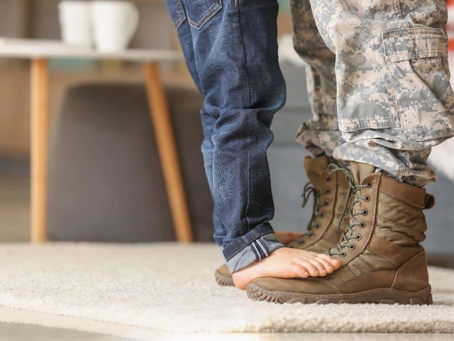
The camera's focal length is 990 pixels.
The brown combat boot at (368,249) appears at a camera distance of 1.47 metres.
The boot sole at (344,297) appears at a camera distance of 1.45 metres.
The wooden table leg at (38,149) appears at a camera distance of 2.23 metres.
